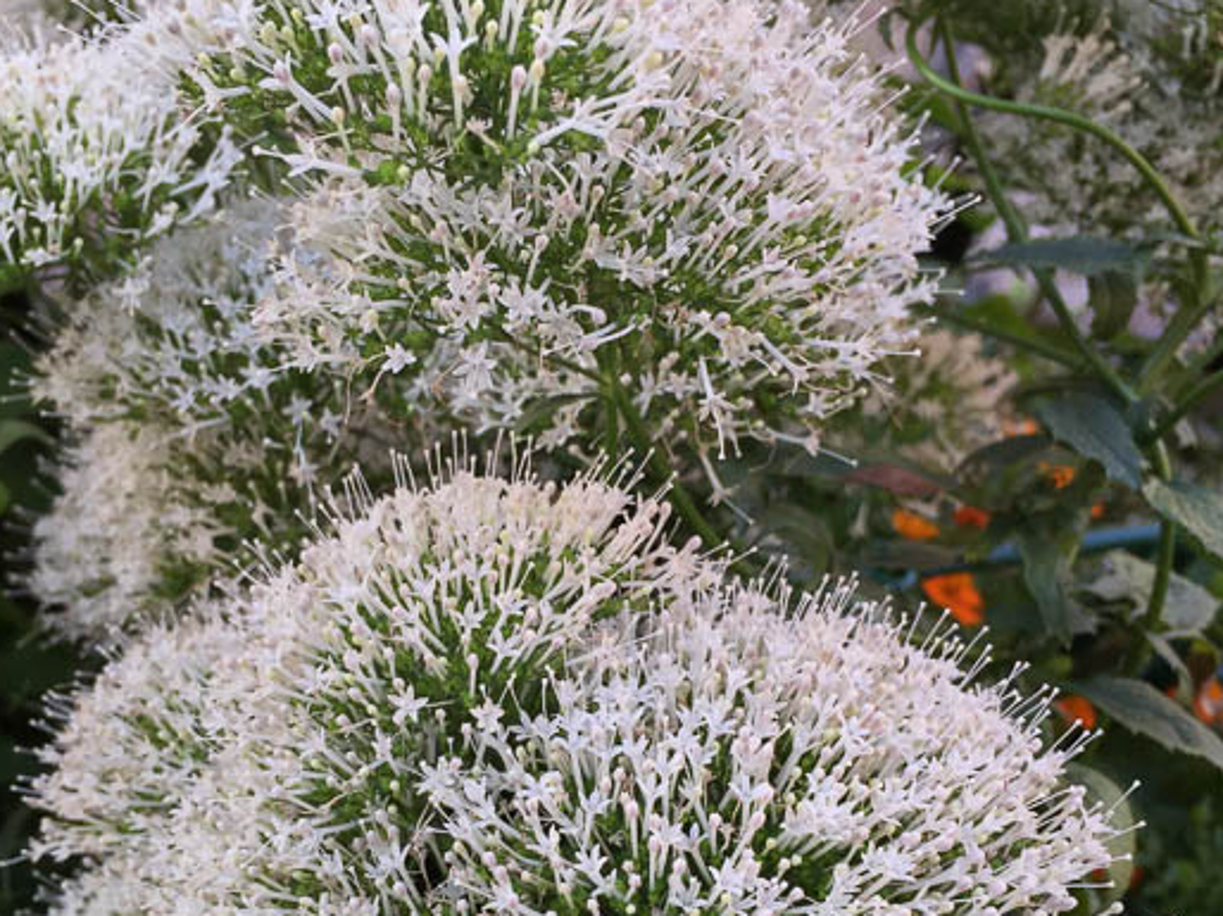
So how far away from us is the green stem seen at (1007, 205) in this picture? 362 mm.
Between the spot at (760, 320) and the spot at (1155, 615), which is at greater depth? The spot at (1155, 615).
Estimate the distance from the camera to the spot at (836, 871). 279 mm.
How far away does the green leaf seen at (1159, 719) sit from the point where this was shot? 345 mm.
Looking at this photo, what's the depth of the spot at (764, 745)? 287 mm.
